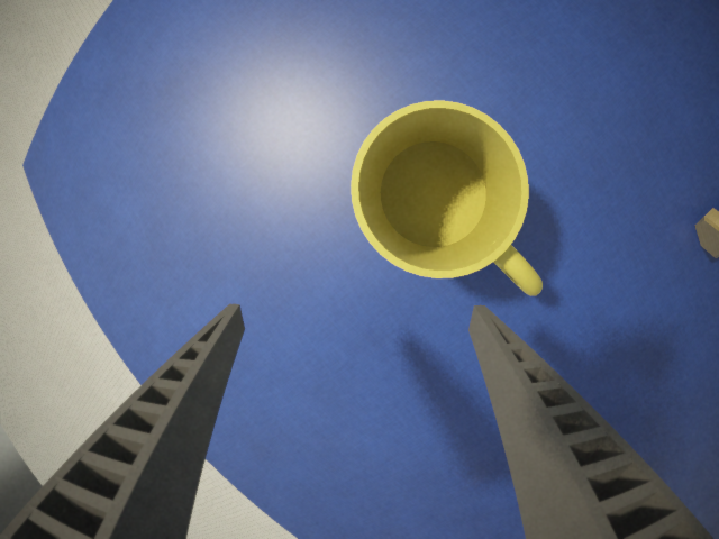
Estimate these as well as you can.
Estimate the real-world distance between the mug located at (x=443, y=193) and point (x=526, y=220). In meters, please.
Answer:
0.056 meters
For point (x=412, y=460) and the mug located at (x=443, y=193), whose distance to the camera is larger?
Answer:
point (x=412, y=460)
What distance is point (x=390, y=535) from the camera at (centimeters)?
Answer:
26.6 centimeters
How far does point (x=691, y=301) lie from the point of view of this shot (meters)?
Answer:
0.177 meters
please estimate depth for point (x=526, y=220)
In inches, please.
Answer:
7.7 inches
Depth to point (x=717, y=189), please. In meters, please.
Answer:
0.156 meters
